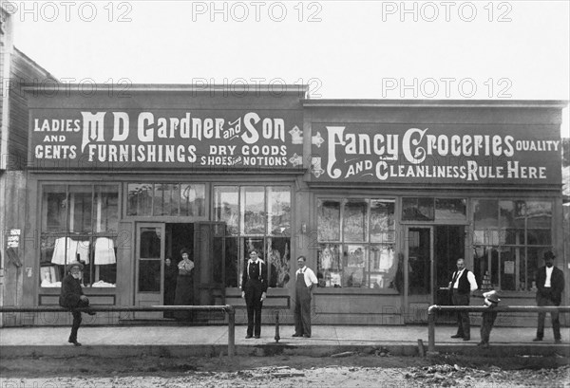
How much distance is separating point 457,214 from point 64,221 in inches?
380

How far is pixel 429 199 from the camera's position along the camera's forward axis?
15.8 m

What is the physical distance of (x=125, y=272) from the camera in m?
15.8

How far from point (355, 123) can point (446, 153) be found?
234cm

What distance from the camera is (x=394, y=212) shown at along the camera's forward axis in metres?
15.8

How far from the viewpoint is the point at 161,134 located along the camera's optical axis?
1608 cm

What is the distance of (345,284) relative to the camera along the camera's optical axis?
15.8 metres

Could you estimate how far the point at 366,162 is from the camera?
15914 mm

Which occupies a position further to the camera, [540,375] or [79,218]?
[79,218]

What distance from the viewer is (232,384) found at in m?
9.52

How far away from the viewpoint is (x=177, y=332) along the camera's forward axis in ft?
46.9

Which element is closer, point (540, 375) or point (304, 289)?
point (540, 375)

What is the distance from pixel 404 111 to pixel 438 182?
6.39 ft

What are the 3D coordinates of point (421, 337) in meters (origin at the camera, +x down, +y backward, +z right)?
(2.99, -13.52, 2.84)

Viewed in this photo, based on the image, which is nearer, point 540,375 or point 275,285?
point 540,375

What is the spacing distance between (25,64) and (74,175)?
10.6 ft

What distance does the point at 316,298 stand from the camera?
15.7 meters

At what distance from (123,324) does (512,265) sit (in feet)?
31.1

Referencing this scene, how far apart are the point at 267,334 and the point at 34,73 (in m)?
9.28

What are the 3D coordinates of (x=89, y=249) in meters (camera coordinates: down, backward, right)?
(1.35, -15.90, -4.79)

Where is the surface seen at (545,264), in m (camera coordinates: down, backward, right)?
(1.51, -13.92, 5.60)
